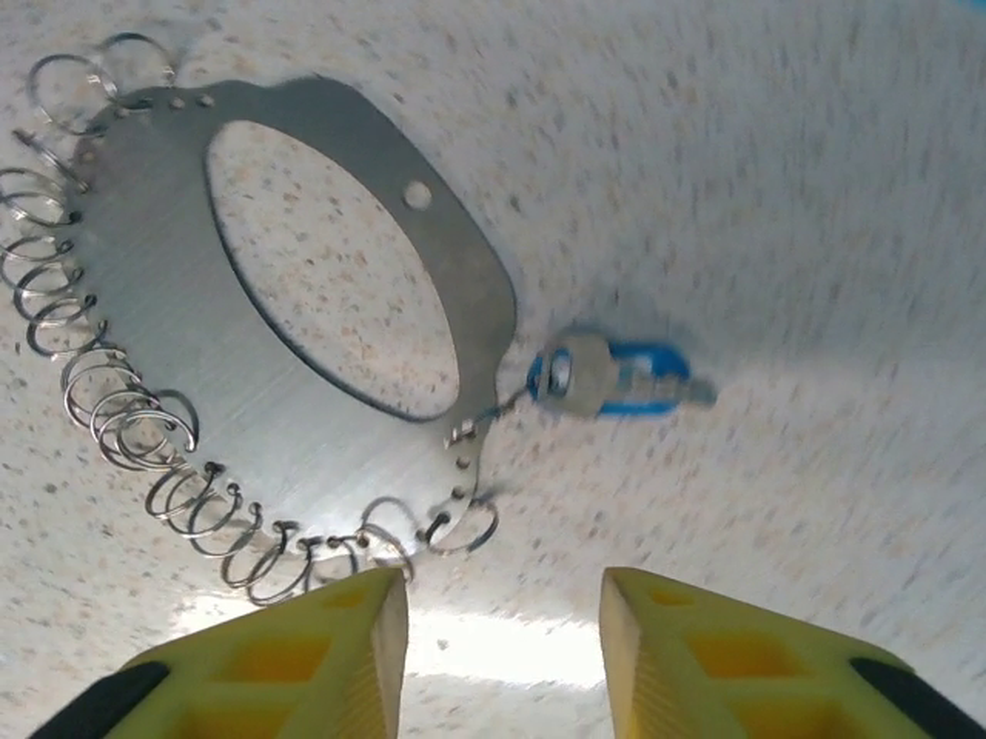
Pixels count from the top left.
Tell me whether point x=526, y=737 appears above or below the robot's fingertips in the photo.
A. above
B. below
B
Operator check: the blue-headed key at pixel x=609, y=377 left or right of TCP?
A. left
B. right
B
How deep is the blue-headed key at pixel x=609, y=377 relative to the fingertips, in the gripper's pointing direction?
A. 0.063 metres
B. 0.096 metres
B
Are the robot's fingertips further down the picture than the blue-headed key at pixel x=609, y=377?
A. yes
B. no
A
